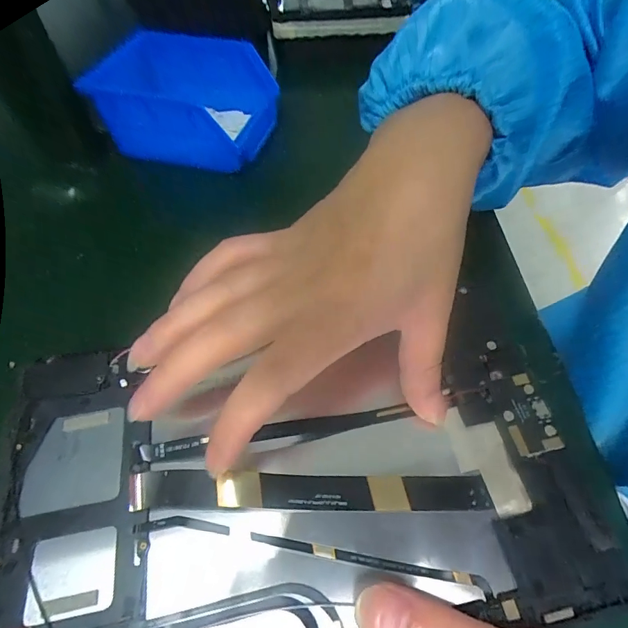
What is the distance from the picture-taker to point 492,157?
0.186 m

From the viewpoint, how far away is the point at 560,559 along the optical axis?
15.5cm

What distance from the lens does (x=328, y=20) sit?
0.444m

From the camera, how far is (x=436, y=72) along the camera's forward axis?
188 mm

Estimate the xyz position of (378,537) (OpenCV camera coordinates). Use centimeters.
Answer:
(2.6, 9.1, 16.4)

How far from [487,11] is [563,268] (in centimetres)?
126.9

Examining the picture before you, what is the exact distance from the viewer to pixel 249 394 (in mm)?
146

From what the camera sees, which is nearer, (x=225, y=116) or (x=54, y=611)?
(x=54, y=611)

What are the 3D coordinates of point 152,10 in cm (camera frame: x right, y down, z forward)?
(-21.2, -40.0, 53.0)

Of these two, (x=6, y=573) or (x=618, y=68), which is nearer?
(x=6, y=573)

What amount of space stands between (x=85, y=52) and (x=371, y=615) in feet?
1.729

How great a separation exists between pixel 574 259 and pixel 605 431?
119.1 centimetres

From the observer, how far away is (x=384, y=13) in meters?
0.445

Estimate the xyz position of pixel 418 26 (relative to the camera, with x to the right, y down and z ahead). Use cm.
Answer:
(4.8, -13.3, 18.6)

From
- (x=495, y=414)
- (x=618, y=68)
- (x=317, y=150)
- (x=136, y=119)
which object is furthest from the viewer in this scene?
(x=317, y=150)

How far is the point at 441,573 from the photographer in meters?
0.157

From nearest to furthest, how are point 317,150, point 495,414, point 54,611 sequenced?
point 54,611
point 495,414
point 317,150

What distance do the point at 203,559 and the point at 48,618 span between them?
0.188ft

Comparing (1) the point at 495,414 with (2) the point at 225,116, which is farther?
(2) the point at 225,116

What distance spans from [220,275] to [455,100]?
13.3 cm

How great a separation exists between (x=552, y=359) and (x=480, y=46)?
0.616ft

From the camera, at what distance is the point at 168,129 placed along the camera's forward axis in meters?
0.338

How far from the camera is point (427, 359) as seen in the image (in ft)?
0.591
